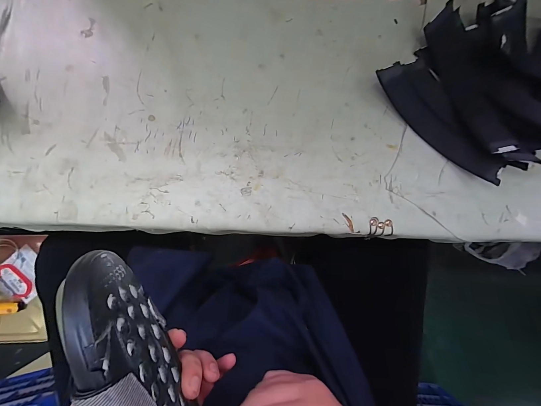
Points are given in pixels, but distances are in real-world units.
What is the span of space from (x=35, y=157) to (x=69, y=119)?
0.056 meters

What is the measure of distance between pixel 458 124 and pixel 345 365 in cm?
34.9

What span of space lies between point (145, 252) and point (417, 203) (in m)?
0.455

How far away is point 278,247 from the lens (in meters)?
0.958

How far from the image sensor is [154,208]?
11.31 inches

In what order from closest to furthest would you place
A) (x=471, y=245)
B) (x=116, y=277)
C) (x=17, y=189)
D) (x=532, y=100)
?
(x=116, y=277), (x=17, y=189), (x=532, y=100), (x=471, y=245)

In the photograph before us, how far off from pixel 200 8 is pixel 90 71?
15.6 cm

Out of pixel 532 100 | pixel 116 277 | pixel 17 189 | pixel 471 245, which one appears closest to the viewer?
pixel 116 277

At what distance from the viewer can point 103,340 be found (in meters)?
0.147

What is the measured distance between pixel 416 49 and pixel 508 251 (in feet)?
2.342

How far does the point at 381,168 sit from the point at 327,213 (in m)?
0.090

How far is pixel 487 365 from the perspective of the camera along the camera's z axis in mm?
1114

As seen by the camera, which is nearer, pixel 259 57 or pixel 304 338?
pixel 259 57

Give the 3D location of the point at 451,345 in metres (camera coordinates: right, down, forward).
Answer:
(0.704, 0.551, 0.983)

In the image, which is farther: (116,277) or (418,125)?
(418,125)

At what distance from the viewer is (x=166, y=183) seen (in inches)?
11.52

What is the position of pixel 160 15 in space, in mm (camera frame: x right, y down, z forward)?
(-138, -234, 317)

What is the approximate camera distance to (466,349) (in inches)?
47.55

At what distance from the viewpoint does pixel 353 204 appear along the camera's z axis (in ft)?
1.005

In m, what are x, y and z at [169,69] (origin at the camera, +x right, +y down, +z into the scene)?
(-0.124, -0.163, 0.309)

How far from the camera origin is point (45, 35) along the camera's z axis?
30.1 cm

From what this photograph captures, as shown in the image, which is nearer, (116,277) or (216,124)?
(116,277)

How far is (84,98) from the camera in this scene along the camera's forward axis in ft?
0.969
